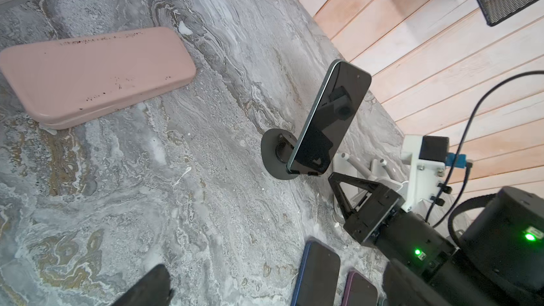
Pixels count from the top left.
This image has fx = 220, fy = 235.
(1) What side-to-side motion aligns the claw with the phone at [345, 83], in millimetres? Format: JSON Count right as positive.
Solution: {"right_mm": 88}
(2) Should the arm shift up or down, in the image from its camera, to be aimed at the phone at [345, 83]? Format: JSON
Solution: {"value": "up"}
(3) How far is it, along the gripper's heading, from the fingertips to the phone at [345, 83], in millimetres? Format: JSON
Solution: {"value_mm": 207}
